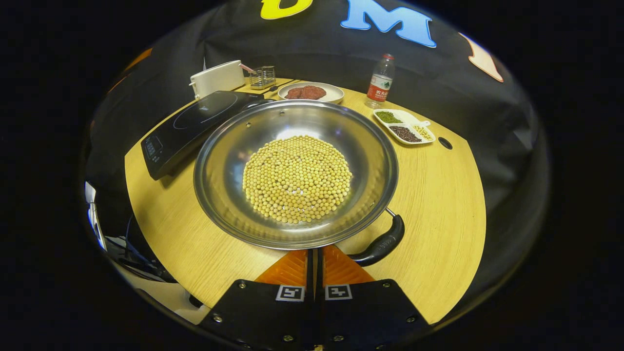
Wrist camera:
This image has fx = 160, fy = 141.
Which of the plastic bottle at x=380, y=80 and the black induction cooktop at x=194, y=119 is at the front, depth-wise? Answer: the black induction cooktop
Say the depth of the white toaster at x=216, y=77. I need it in meters. Roughly is fine. Answer: 0.39 m
Judge whether the spot at x=416, y=261 lies more than 0.09 m away from the camera. Return a boolean. Answer: true
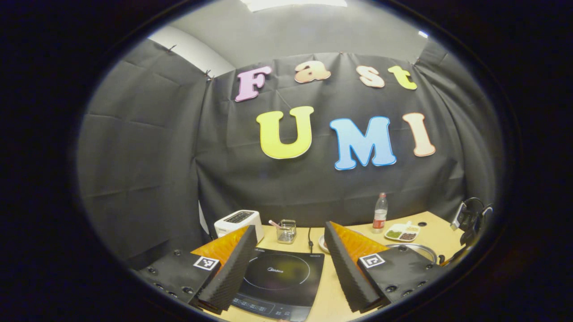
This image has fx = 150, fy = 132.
Which of the spot at x=280, y=108 and the spot at x=309, y=240 is at the front, depth-wise? Answer: the spot at x=309, y=240
Say the depth of the spot at x=220, y=252. I need it in meters. Roughly is fine. Answer: 0.08 m
Judge whether the spot at x=242, y=127 lies more than 0.5 m away from the camera. Return a boolean. Answer: true
